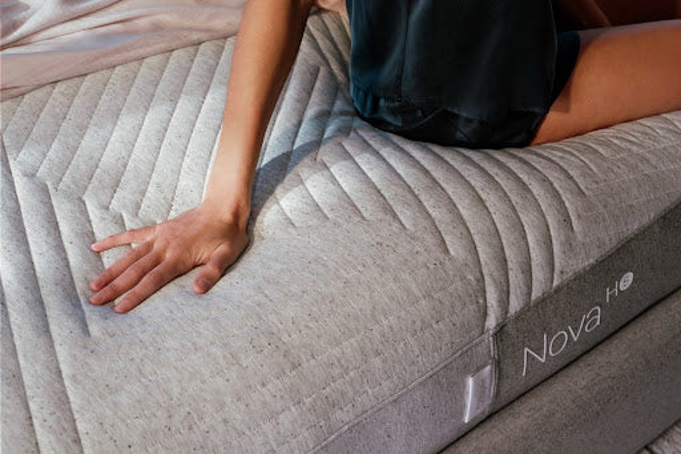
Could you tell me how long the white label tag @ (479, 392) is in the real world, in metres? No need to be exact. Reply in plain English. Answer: Around 0.06 metres long.
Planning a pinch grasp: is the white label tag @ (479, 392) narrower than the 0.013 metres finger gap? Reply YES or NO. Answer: NO
